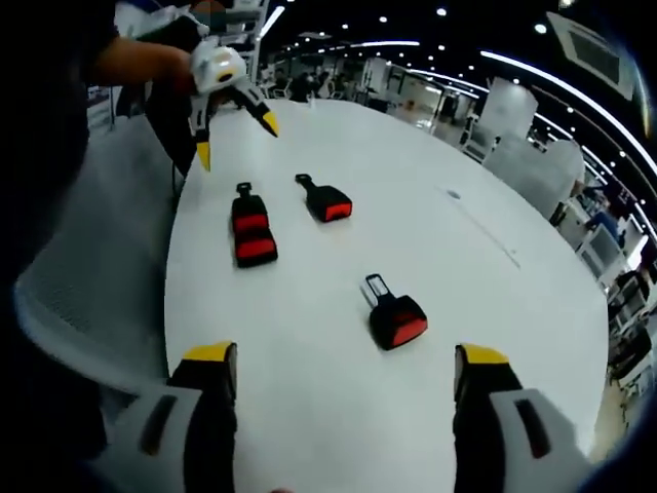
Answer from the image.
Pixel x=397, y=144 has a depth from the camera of 736 millimeters.
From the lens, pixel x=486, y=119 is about 2833 millimeters away.
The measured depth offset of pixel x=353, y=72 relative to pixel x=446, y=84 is 598 millimeters.
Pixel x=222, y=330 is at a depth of 188 millimeters.
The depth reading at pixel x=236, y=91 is 235 millimeters.
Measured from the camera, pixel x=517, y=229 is 457 millimeters away.
